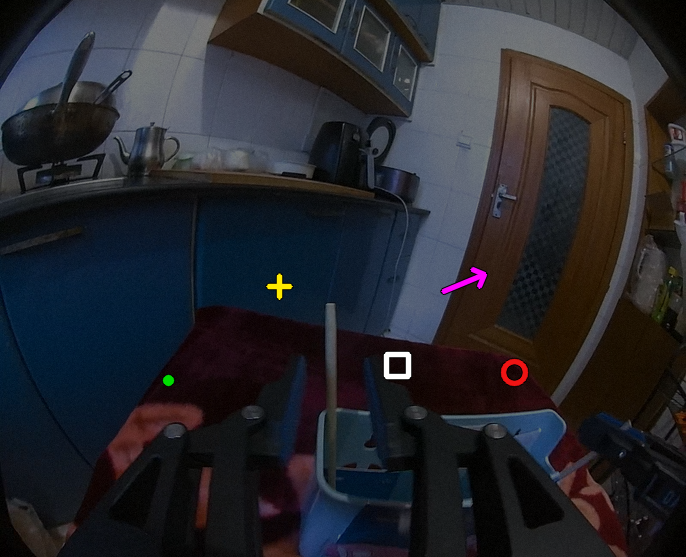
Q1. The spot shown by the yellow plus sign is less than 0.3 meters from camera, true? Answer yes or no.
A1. no

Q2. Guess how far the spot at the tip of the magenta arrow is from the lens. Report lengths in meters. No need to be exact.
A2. 1.24 meters

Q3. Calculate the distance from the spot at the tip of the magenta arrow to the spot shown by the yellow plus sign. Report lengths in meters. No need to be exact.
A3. 1.09 meters

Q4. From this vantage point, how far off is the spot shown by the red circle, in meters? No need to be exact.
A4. 0.38 meters

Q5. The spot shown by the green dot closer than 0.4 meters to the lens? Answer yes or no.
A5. yes

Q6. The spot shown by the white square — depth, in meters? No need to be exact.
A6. 0.36 meters

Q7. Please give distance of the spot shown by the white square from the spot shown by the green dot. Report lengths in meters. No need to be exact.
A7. 0.30 meters

